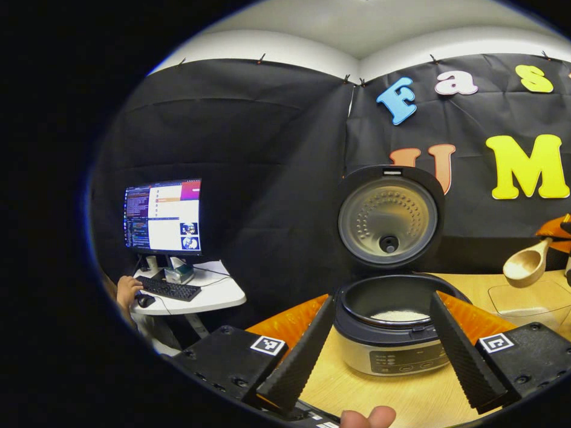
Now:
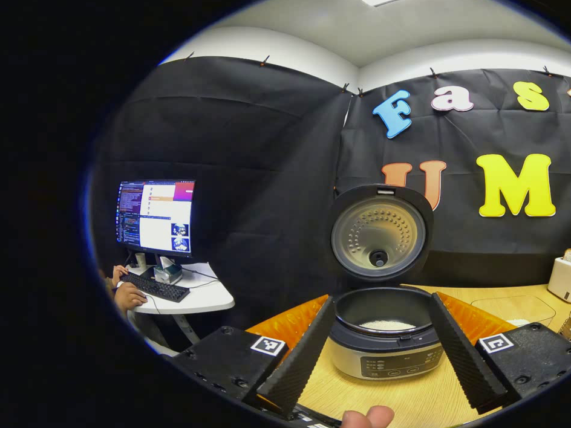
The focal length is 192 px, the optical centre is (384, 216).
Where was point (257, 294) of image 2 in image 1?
[269, 288]
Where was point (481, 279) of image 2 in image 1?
[497, 266]
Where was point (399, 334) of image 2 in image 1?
[411, 325]
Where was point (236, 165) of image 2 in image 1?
[241, 162]
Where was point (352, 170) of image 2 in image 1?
[360, 159]
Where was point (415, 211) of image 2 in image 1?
[425, 192]
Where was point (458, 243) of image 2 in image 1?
[473, 229]
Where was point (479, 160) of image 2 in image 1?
[488, 142]
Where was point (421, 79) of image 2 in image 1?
[423, 66]
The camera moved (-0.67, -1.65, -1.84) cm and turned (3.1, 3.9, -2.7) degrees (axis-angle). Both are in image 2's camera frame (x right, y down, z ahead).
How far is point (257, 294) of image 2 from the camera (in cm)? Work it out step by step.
Same point in image 1: (269, 288)
Lens distortion: too large to triangulate
Estimated depth ≈ 68.9 cm
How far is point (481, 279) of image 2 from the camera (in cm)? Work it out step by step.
Same point in image 1: (497, 266)
Lens distortion: too large to triangulate
Estimated depth ≈ 67.9 cm
